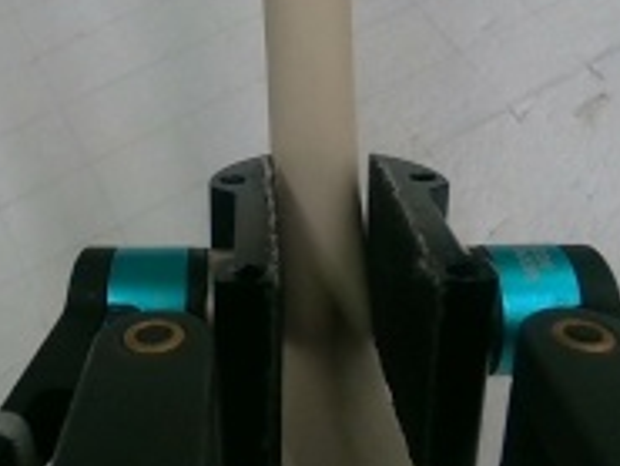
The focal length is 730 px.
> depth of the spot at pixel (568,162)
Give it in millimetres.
The spot at pixel (568,162) sits about 171 millimetres away.
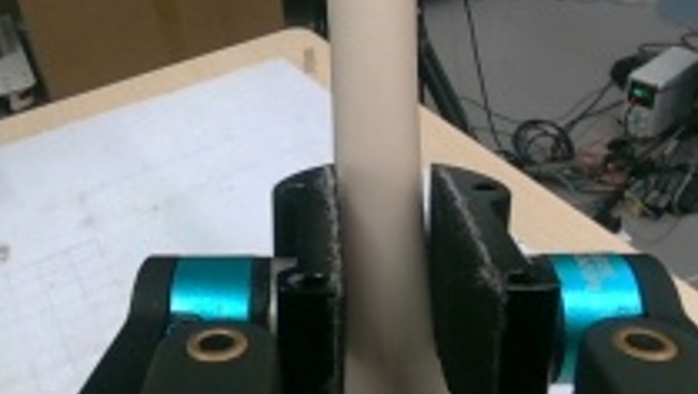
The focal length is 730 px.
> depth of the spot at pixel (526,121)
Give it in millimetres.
The spot at pixel (526,121) sits about 1845 millimetres away.
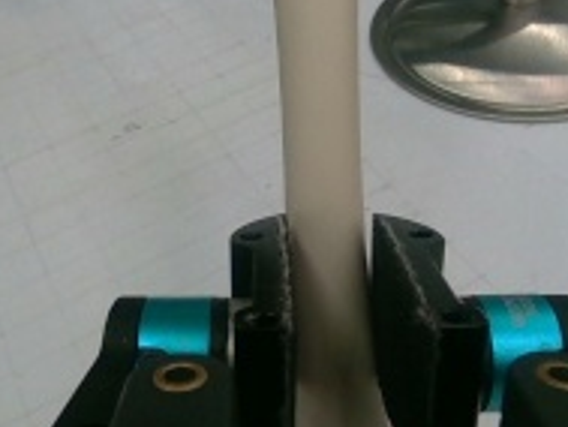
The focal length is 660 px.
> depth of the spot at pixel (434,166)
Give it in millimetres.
The spot at pixel (434,166) sits about 285 millimetres away.
